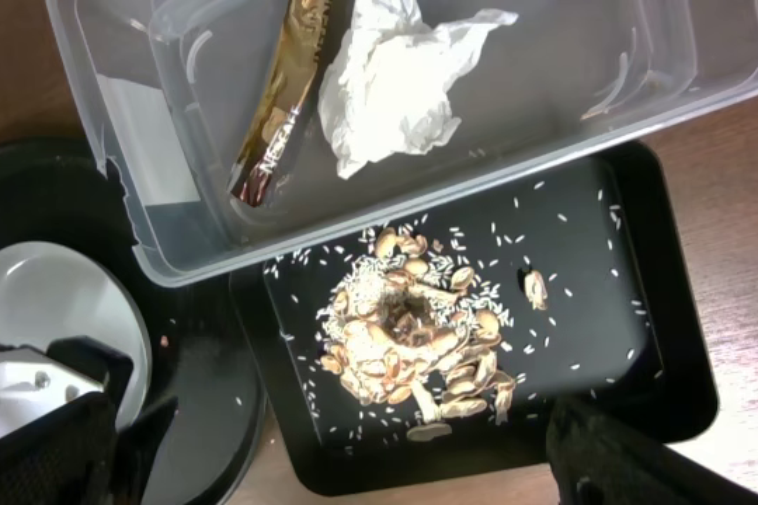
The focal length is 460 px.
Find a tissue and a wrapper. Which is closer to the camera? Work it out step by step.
Tissue: at (396, 84), depth ≈ 24.8 cm
Wrapper: at (284, 104), depth ≈ 30.2 cm
Depths: 24.8 < 30.2
Closer to the camera: tissue
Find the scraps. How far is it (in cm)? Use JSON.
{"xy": [424, 337], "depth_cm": 32.5}
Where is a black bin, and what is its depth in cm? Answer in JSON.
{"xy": [649, 349], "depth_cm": 29.9}
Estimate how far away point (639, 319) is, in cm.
29.7
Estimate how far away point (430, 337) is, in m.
0.324
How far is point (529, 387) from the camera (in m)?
0.319
